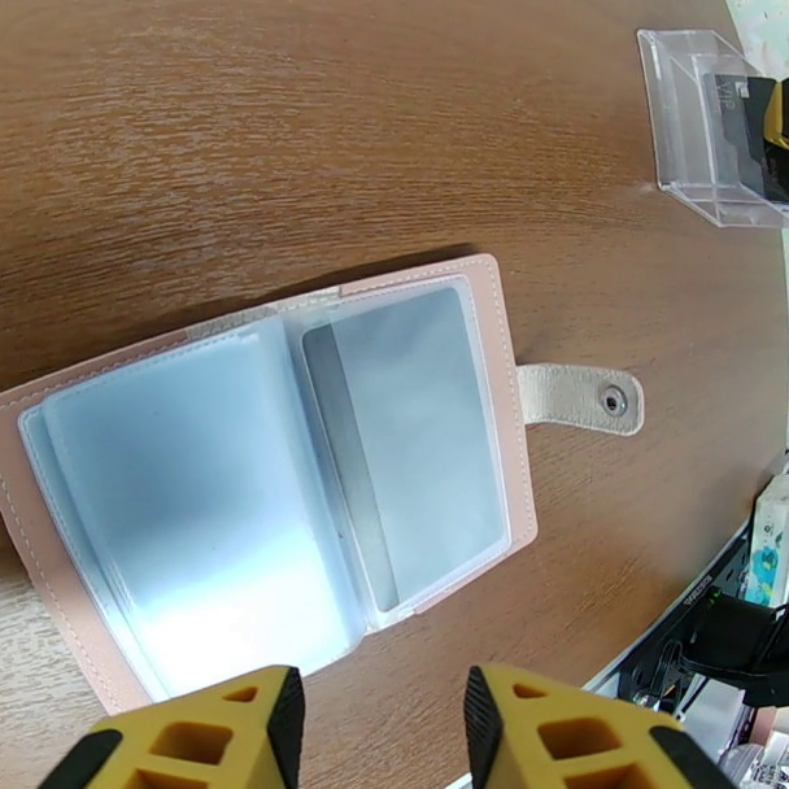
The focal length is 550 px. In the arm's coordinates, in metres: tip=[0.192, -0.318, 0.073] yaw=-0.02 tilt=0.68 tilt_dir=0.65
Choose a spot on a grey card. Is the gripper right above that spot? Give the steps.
Grey card: at (412, 441)
Where the gripper would land: (283, 579)
Offset right in the picture ≈ 0.042 m
Offset up in the picture ≈ 0.034 m
Picture right, in the arm's axes = (cos(yaw), sin(yaw)) = (cos(-0.02), sin(-0.02)) = (1.000, -0.020)
Picture up, in the arm's axes = (-sin(yaw), cos(yaw)) = (0.020, 1.000)
Move = offset right × picture right + offset up × picture up = 0.042 × (1.000, -0.020) + 0.034 × (0.020, 1.000) = (0.043, 0.033) m
Target = tip + move = (0.192, -0.318) + (0.043, 0.033) = (0.235, -0.285) m
Distance to move = √(0.043² + 0.033²) = 0.054 m
Lined up (within 0.02 m)? 0.054 ≥ 0.02, so no
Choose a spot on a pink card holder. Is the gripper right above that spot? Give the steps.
Pink card holder: at (497, 389)
Where the gripper would land: (283, 579)
Offset right in the picture ≈ 0.076 m
Offset up in the picture ≈ 0.049 m
Picture right, in the arm's axes = (cos(yaw), sin(yaw)) = (cos(-0.02), sin(-0.02)) = (1.000, -0.020)
Picture up, in the arm's axes = (-sin(yaw), cos(yaw)) = (0.020, 1.000)
Move = offset right × picture right + offset up × picture up = 0.076 × (1.000, -0.020) + 0.049 × (0.020, 1.000) = (0.077, 0.047) m
Target = tip + move = (0.192, -0.318) + (0.077, 0.047) = (0.269, -0.271) m
Distance to move = √(0.077² + 0.047²) = 0.090 m
Lined up (within 0.02 m)? 0.090 ≥ 0.02, so no
